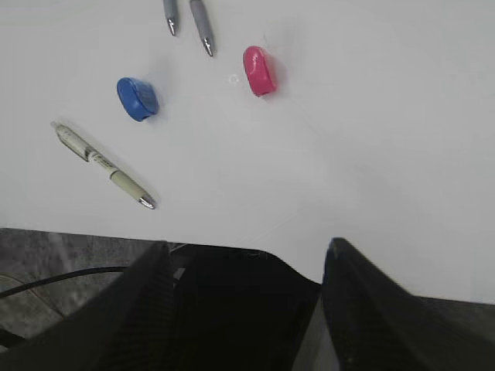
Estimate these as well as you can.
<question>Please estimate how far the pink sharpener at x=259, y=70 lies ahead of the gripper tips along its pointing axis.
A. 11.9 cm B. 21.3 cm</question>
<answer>B</answer>
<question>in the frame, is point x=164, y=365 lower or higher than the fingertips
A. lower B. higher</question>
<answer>A</answer>
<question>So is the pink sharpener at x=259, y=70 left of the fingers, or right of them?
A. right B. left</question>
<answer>A</answer>
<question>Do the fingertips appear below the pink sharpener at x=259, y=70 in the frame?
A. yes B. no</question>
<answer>A</answer>
